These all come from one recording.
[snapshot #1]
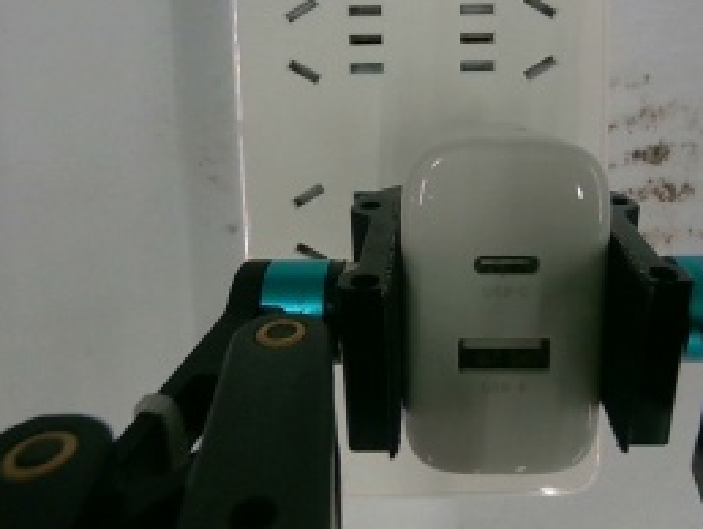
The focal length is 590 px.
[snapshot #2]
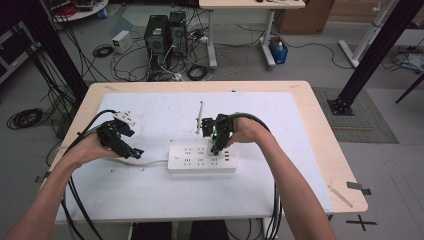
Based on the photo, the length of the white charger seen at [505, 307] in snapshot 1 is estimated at 5.1 centimetres.
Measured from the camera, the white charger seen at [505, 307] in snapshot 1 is 8.7 centimetres away.
